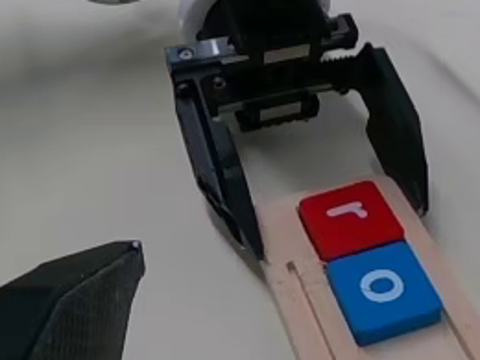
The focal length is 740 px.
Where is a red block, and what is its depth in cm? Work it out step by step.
Position in the image: (348, 222)
Edges: (306, 232), (388, 209)
Size in the image = √((388 - 306)² + (232 - 209)²) = 85 px
Physical size ≈ 3.3 cm
Distance = focal length · physical size / size in the image = 740 · 3.3 / 85 = 28.7 cm
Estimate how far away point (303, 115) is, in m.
0.315
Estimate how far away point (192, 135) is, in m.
0.273
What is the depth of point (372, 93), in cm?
30.2
